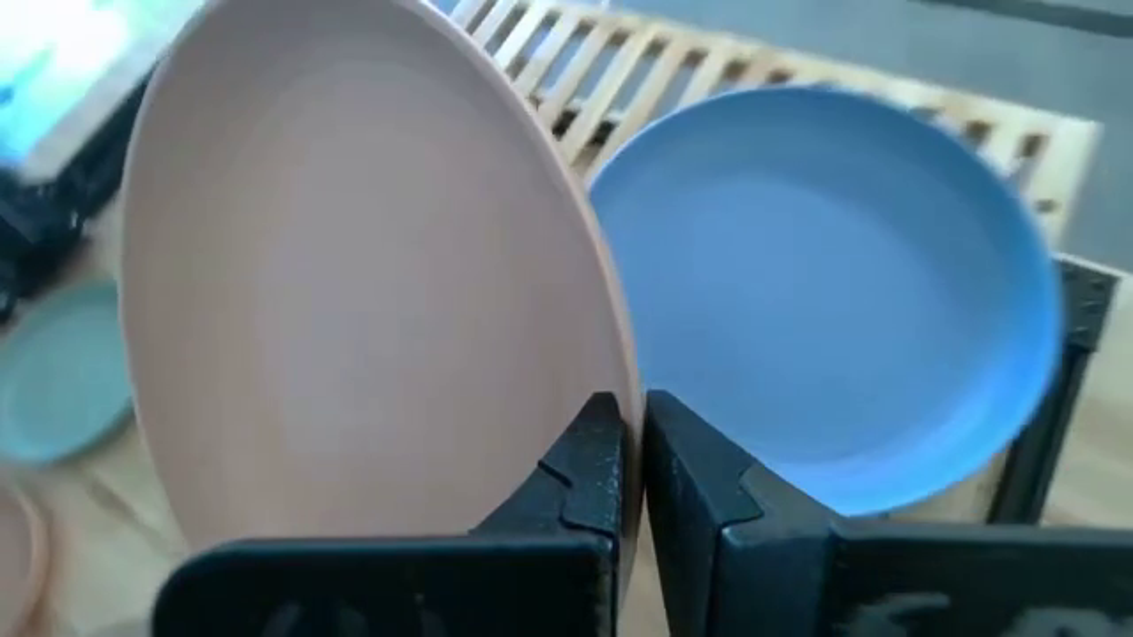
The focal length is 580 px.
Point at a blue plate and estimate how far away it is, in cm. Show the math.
Position in the image: (836, 266)
Edge pixels: (627, 146), (1028, 414)
Size in the image = √((1028 - 627)² + (414 - 146)²) = 482 px
True size ≈ 19.9 cm
Distance = focal length × true size / size in the image = 580 × 19.9 / 482 = 23.9 cm
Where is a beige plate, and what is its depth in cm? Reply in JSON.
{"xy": [376, 312], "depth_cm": 14.4}
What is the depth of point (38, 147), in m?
0.727
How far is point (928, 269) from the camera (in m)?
0.251
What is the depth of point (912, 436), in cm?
22.8
